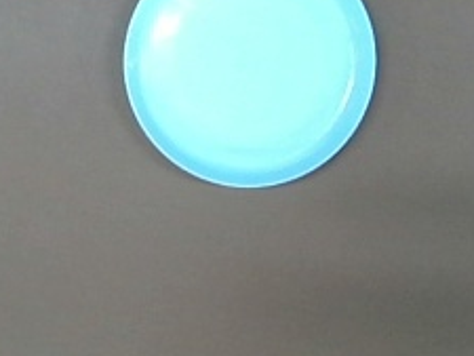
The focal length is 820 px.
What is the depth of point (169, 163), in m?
0.632
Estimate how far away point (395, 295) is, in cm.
63.0
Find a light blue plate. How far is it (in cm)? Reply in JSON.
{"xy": [251, 43], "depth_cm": 61.3}
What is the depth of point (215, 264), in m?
0.637
